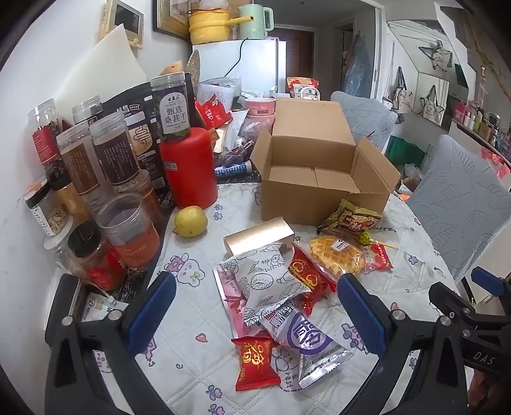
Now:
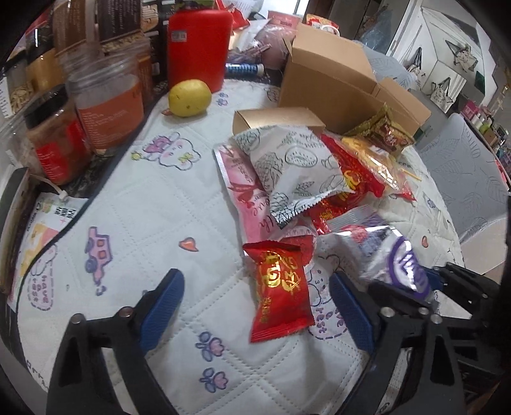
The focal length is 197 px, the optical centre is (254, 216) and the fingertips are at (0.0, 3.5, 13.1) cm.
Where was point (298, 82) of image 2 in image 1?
[271, 194]
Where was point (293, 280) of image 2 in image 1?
[259, 358]
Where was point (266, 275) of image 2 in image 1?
[243, 356]
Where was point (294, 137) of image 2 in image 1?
[257, 266]
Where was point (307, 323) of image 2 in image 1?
[274, 382]
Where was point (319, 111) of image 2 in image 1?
[295, 212]
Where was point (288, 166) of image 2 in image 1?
[252, 290]
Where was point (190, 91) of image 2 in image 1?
[189, 220]
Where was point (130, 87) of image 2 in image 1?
[145, 229]
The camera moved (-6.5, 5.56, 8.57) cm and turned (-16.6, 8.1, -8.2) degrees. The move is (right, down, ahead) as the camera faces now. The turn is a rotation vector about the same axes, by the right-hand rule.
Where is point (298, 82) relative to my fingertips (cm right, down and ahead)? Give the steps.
In image 1: (271, 194)
Lens distortion: too large to triangulate
Depth by eye ≈ 21.6 cm
Right of the camera ≈ 6.0 cm
Down from the camera ≈ -18.1 cm
From the fingertips = (right, down, depth) - fingertips = (6.0, -18.1, 21.6) - (0.0, 3.5, 13.1) = (6.0, -21.6, 8.5) cm
Is that point where the fingertips would close? no
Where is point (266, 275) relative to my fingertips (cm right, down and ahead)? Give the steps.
In image 1: (243, 356)
Lens distortion: too large to triangulate
Depth by eye ≈ 11.9 cm
Right of the camera ≈ 0.8 cm
Down from the camera ≈ 3.8 cm
From the fingertips = (right, down, depth) - fingertips = (0.8, 3.8, 11.9) - (0.0, 3.5, 13.1) = (0.8, 0.3, -1.2) cm
Is that point where the fingertips would close? yes
